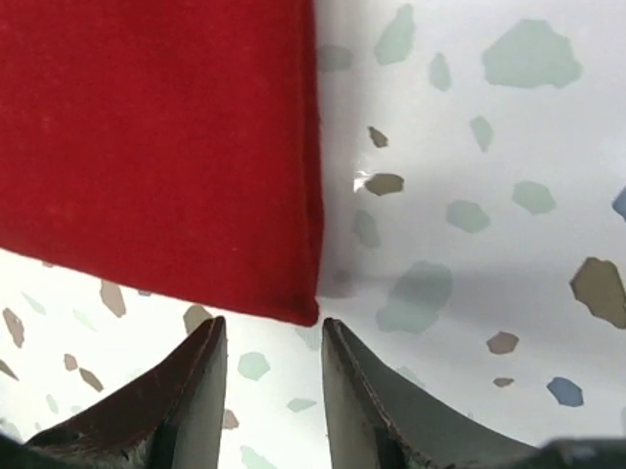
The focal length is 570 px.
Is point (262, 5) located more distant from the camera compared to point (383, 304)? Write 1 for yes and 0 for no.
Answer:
0
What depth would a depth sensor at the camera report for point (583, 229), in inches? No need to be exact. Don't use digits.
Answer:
five inches
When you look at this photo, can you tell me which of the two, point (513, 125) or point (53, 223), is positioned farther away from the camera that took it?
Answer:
point (53, 223)
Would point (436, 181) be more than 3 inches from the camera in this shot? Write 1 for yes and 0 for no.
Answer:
1
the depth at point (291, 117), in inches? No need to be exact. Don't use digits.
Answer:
six inches
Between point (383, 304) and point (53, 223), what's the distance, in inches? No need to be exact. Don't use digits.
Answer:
four inches
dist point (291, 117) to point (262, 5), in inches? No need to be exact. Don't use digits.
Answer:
one inch
